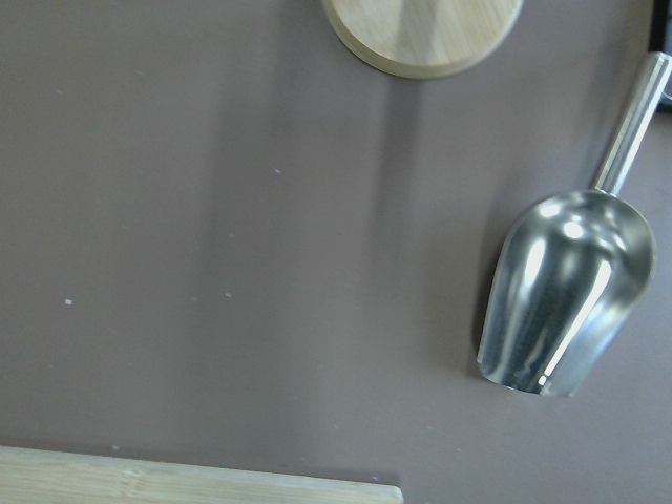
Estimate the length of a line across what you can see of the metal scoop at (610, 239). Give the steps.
True size ≈ 8.2 cm
Edges: (550, 198), (652, 268)
Size in pixels = √((652 − 550)² + (268 − 198)²) = 124 px
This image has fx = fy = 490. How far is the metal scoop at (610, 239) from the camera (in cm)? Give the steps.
Depth = focal length × true size ÷ size in pixels = 490 × 8.2 ÷ 124 = 32.4 cm
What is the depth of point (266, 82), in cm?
35.3
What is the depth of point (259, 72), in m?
0.35
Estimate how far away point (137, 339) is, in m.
0.35
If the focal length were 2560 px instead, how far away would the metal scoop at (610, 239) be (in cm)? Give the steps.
Depth = focal length × true size ÷ size in pixels = 2560 × 8.2 ÷ 124 = 169.3 cm
